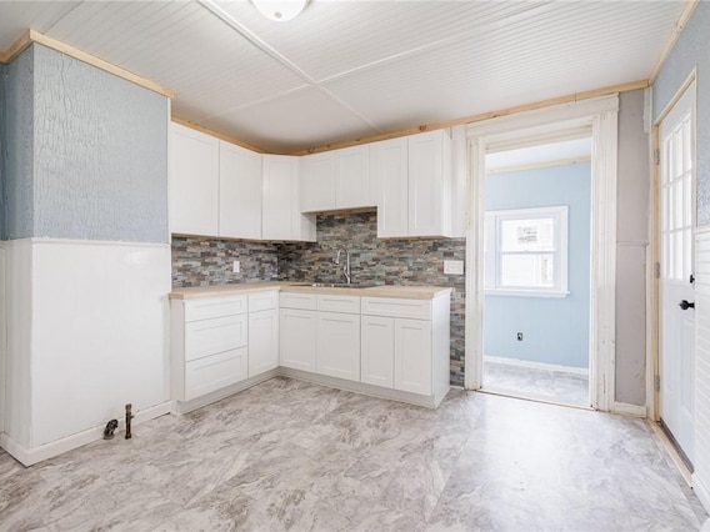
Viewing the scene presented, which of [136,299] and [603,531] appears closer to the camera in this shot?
[603,531]

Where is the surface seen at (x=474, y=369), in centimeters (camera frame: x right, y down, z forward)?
(106, 92, 319)

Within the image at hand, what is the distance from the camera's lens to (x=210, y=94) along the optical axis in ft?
8.90

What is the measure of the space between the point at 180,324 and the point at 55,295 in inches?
31.1

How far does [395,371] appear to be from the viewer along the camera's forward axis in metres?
2.85

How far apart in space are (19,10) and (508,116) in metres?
3.30

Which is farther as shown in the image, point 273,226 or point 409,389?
point 273,226

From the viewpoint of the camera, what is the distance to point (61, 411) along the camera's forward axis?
6.61 feet

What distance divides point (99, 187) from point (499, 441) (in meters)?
3.01

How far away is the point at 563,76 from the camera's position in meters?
2.54

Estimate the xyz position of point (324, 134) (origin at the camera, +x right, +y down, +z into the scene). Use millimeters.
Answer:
(-322, -1352, 3597)

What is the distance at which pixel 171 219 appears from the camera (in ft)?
9.02

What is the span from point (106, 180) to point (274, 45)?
1.37m

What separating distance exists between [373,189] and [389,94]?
863 mm

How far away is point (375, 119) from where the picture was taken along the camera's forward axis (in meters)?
3.24

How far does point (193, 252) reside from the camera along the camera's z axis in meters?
3.29

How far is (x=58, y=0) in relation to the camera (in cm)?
169

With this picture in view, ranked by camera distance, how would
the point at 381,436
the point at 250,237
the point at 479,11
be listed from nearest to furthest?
the point at 479,11 → the point at 381,436 → the point at 250,237

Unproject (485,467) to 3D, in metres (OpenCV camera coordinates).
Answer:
(0.71, 1.10, 1.96)

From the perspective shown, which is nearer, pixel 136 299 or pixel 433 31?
pixel 433 31

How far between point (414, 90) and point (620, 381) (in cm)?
267

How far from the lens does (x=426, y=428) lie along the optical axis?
2417mm

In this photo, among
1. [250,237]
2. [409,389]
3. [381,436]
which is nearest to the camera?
[381,436]
